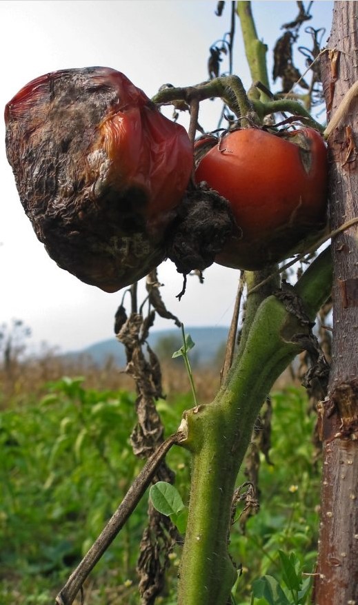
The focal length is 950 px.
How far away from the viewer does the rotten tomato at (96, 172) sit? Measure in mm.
356 millimetres
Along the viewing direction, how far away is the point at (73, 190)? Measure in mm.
360 millimetres
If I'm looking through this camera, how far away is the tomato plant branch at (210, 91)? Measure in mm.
404 millimetres
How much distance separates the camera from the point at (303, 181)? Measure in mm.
387 millimetres
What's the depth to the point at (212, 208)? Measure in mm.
375 millimetres
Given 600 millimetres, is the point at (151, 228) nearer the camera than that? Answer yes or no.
yes
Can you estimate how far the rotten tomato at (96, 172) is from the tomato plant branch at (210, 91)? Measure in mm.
77 millimetres
